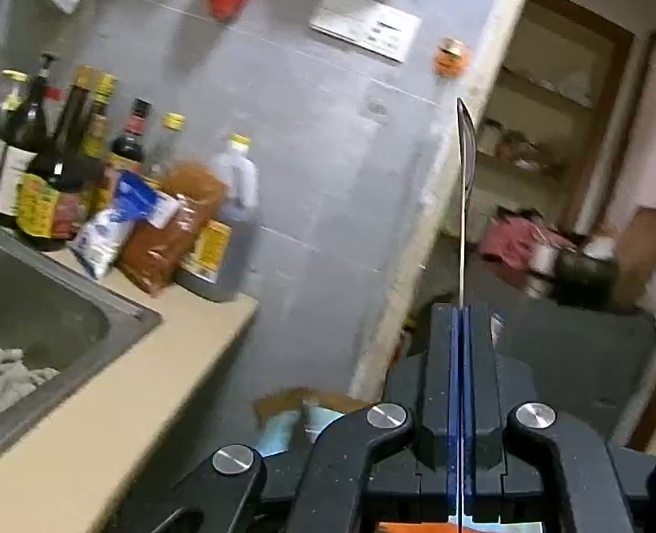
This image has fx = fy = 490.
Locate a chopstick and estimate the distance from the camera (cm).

not in view

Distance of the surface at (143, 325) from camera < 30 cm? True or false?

false

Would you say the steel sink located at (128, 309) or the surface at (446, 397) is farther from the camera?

the steel sink located at (128, 309)

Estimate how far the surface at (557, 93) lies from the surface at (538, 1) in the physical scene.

44.7 cm

